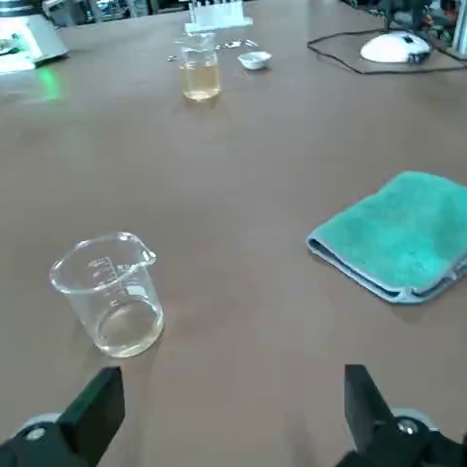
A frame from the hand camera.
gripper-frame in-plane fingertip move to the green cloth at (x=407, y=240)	Right by 13.4 cm, then up by 3.1 cm.
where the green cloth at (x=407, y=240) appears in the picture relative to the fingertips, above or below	Above.
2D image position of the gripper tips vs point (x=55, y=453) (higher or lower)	Higher.
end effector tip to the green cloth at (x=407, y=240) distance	21.7 cm.
